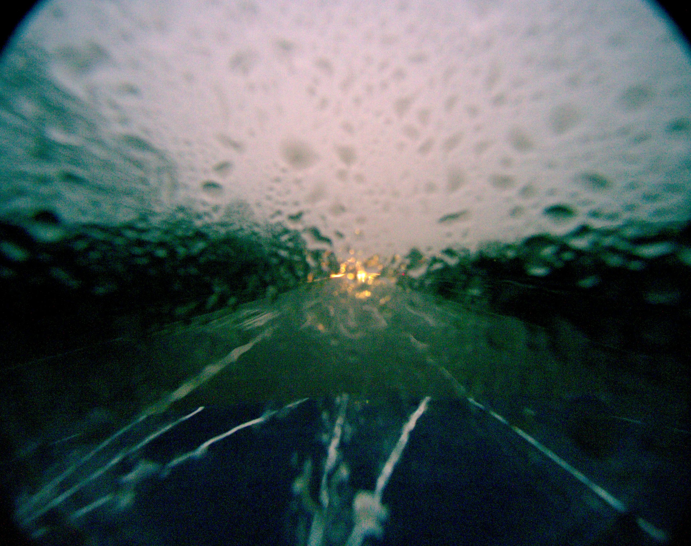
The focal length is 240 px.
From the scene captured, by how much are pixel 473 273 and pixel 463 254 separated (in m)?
20.2

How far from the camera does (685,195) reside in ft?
57.1

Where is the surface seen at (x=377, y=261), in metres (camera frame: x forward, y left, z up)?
(3.83, -0.49, 0.22)

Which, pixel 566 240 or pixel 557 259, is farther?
pixel 557 259

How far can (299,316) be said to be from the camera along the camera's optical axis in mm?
9913

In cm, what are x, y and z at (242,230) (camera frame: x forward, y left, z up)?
(6051, 2613, 1130)

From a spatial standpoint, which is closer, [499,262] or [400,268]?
[400,268]

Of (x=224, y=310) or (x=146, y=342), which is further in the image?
(x=224, y=310)

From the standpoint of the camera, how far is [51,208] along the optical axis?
56.5ft

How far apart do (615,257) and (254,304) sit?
98.5 feet

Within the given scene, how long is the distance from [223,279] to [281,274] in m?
15.3

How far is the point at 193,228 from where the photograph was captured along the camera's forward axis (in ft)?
166

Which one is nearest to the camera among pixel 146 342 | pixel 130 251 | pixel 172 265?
pixel 146 342

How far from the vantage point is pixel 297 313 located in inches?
425

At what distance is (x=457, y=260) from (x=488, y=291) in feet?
147

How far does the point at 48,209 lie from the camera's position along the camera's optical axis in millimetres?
17142

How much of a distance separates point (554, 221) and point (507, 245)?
9.57 meters

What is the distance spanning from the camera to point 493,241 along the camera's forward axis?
3830cm

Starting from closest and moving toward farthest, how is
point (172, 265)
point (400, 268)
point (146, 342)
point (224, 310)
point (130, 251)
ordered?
point (400, 268) → point (146, 342) → point (130, 251) → point (224, 310) → point (172, 265)

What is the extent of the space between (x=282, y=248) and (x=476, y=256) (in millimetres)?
57010

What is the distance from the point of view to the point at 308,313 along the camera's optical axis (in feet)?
34.5

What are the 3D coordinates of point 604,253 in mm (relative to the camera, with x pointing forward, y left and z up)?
(23517, -24946, 2113)

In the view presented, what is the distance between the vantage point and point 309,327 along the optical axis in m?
7.80
